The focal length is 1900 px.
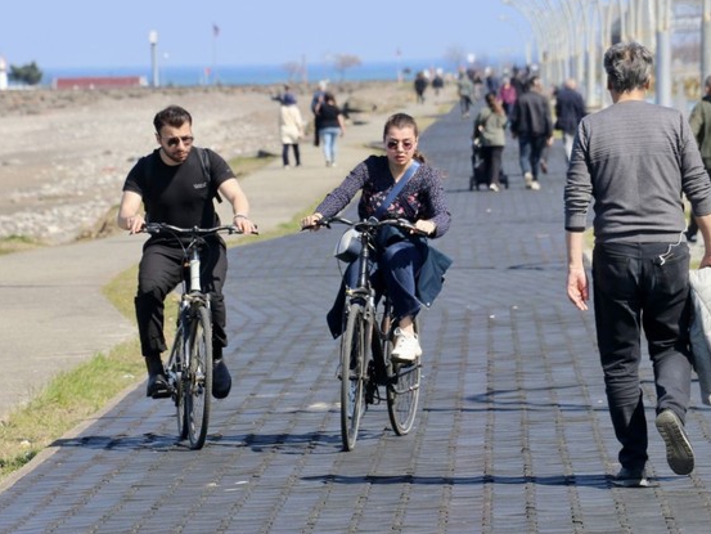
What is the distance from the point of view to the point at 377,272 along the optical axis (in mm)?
8739

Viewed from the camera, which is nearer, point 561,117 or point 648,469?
point 648,469

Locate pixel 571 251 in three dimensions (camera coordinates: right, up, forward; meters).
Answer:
(0.82, 0.06, 7.28)

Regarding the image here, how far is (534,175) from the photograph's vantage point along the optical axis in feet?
97.7

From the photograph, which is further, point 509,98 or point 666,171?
point 509,98

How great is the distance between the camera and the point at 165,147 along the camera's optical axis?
888cm

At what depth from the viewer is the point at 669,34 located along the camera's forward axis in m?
37.8

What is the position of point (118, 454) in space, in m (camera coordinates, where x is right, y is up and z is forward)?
(-1.09, -0.86, 8.73)

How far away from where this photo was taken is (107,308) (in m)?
15.1

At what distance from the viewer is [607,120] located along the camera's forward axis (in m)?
7.17

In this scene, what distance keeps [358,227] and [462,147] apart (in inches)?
1441

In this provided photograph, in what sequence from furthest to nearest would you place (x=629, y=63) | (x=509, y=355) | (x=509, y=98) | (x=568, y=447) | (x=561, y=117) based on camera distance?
(x=509, y=98)
(x=561, y=117)
(x=509, y=355)
(x=568, y=447)
(x=629, y=63)

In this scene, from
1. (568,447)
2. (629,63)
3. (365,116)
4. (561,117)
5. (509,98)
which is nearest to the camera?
(629,63)

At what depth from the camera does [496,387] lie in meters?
10.3

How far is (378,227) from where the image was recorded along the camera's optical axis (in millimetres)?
8483

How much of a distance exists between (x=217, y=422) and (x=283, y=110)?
2787 cm

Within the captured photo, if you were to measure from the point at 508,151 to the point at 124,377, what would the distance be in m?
30.7

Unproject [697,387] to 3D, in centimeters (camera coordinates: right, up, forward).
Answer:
(176, -62, 983)

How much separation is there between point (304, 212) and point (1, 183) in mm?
29425

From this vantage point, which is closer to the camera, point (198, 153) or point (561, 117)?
point (198, 153)

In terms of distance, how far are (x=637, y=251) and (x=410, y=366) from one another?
188 centimetres

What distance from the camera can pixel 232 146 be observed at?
6905 cm

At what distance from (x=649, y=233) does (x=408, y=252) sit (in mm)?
1735
